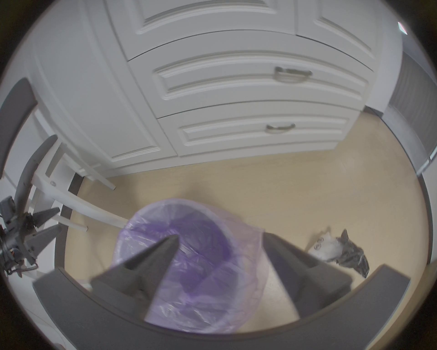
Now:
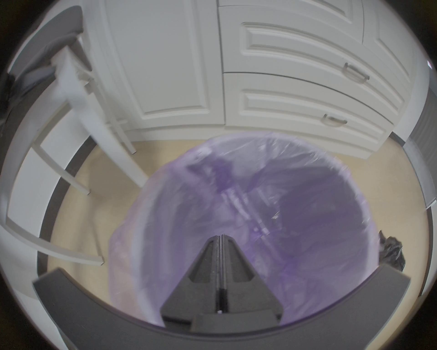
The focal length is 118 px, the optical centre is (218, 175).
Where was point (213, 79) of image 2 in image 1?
[152, 125]
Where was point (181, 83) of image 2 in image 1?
[129, 133]
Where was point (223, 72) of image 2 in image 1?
[156, 118]
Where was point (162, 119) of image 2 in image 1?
[127, 160]
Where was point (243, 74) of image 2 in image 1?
[173, 115]
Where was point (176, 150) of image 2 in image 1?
[146, 182]
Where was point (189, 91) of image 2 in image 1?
[138, 137]
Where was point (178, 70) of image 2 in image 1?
[122, 123]
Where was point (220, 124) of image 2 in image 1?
[174, 155]
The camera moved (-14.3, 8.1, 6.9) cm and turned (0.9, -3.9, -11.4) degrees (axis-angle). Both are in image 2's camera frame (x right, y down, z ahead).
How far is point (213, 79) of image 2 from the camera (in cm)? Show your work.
In image 1: (152, 125)
Lens distortion: too large to triangulate
Estimated depth ≈ 28.3 cm
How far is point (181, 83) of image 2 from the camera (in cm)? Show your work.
In image 1: (129, 133)
Lens distortion: too large to triangulate
Estimated depth ≈ 29.9 cm
